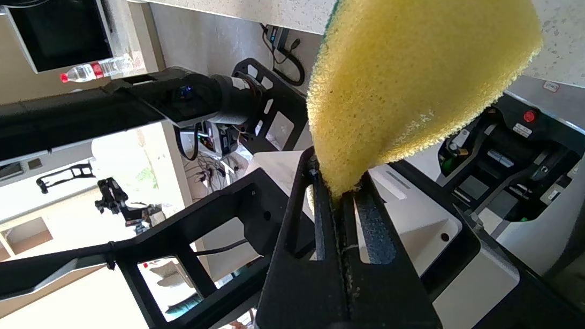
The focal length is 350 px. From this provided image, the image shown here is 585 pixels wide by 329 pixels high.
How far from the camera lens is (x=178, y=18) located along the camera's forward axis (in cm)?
278.5

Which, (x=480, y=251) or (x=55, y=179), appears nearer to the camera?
(x=480, y=251)

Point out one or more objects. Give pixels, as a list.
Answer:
- yellow-and-green sponge [419, 69]

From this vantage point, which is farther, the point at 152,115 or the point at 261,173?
the point at 152,115

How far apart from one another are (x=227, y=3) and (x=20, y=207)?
3.114 metres

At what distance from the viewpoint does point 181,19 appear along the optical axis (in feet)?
9.020

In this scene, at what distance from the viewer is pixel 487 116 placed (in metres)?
0.979

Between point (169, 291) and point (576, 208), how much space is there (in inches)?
138.66

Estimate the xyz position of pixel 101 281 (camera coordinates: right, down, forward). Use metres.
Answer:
(-1.909, 1.170, 3.407)

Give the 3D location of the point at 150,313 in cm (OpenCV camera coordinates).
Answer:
(-9.9, 10.4, 23.7)

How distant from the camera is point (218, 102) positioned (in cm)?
58.3

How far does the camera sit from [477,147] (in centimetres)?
98.7

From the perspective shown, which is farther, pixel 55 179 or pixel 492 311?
pixel 55 179

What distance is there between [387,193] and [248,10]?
381 mm

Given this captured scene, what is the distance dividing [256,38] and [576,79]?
77.92 inches

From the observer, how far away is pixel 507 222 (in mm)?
1026

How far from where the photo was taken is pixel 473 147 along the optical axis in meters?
1.011

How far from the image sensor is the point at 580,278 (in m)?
1.070
